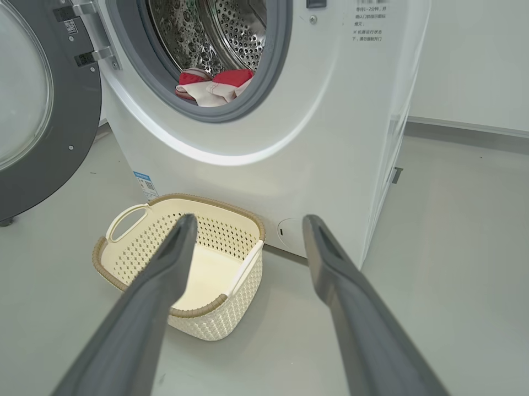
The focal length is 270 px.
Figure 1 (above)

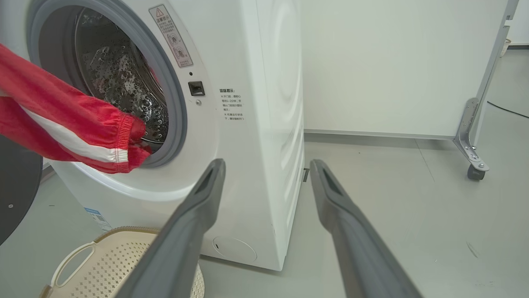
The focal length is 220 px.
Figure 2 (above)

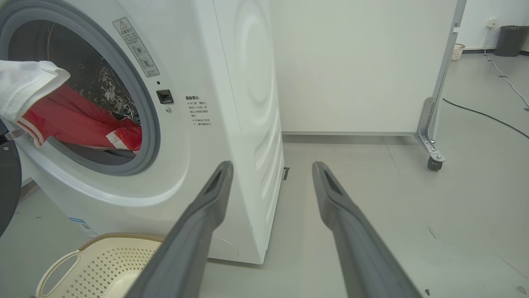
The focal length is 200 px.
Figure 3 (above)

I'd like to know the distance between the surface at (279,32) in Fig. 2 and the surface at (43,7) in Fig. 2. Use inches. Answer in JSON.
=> {"value_in": 14.6}
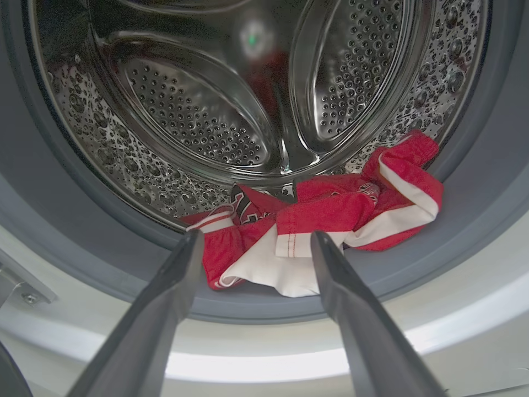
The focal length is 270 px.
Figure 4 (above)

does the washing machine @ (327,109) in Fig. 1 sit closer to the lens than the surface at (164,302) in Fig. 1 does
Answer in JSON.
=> {"value": false}
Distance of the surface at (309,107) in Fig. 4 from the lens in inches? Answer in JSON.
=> {"value_in": 17.9}
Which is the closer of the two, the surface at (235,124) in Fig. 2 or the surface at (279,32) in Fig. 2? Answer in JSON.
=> {"value": "surface at (235,124) in Fig. 2"}
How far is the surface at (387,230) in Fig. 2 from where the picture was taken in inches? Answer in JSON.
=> {"value_in": 23.8}
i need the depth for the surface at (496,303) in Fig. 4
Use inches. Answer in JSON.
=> {"value_in": 7.3}
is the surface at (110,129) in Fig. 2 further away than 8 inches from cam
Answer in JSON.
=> {"value": true}
